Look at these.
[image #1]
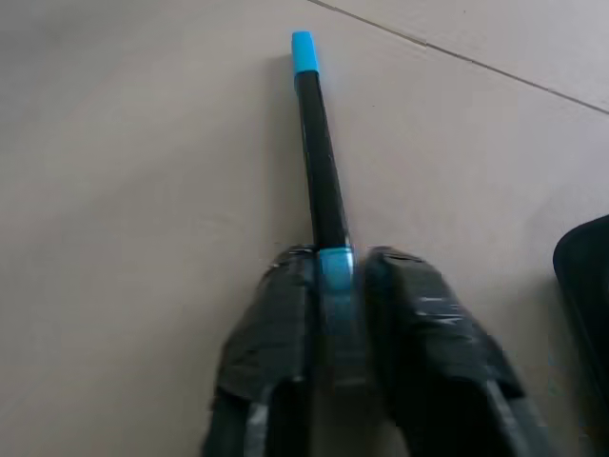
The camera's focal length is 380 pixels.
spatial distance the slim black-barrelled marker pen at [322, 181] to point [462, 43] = 10cm
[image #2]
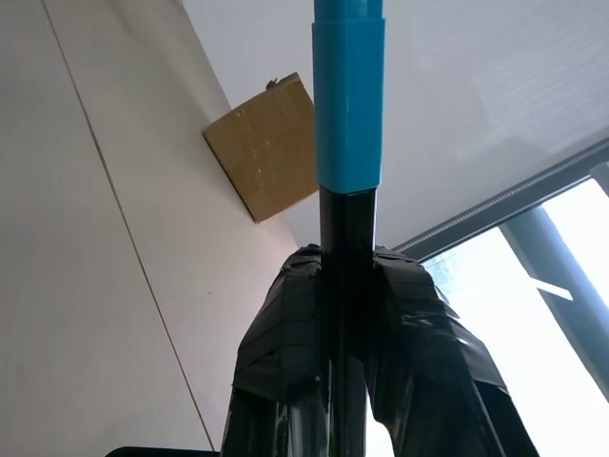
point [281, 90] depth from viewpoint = 44cm
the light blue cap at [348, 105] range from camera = 7cm
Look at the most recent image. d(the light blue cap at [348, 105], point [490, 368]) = 5cm
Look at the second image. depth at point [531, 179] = 85cm
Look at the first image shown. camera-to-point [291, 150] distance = 13cm
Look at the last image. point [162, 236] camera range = 28cm
